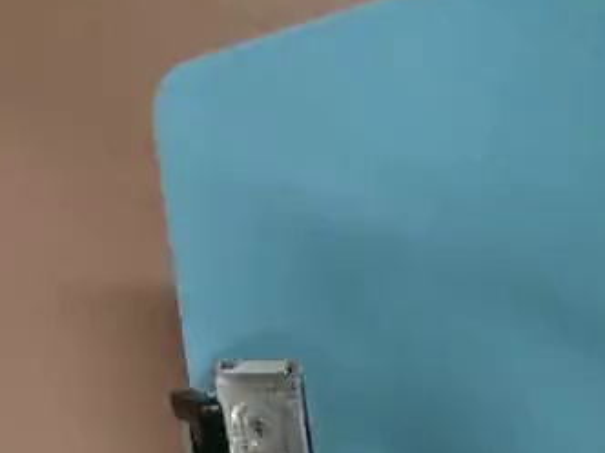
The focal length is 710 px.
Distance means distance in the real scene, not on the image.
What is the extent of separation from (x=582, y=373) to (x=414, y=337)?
4.3 cm

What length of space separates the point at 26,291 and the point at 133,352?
0.043m

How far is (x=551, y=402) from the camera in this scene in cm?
16.4

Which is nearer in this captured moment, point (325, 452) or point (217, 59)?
point (325, 452)

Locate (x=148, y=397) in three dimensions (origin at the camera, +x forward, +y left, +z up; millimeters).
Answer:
(240, 54, -60)

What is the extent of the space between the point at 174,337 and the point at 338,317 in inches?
3.93

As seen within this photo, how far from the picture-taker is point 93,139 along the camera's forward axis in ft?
0.786

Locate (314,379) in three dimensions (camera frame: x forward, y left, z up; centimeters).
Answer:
(15.3, -0.3, -3.4)

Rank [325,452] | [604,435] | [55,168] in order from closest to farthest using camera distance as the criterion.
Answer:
[325,452] < [604,435] < [55,168]

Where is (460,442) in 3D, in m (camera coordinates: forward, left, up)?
(0.152, -0.034, -0.047)

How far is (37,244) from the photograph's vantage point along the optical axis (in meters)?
0.239

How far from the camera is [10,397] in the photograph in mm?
239

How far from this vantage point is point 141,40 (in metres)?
0.240

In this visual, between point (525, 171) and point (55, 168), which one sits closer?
point (525, 171)

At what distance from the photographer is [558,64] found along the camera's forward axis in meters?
0.165

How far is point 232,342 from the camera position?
0.163 m

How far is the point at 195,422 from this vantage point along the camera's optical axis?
0.167 metres

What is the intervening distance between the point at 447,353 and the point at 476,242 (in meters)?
0.026

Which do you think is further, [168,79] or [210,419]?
[168,79]

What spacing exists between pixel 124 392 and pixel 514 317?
0.459 ft

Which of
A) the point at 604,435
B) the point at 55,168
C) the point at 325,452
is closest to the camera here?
the point at 325,452

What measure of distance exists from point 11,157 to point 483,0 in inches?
6.27

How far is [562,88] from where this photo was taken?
16.3cm
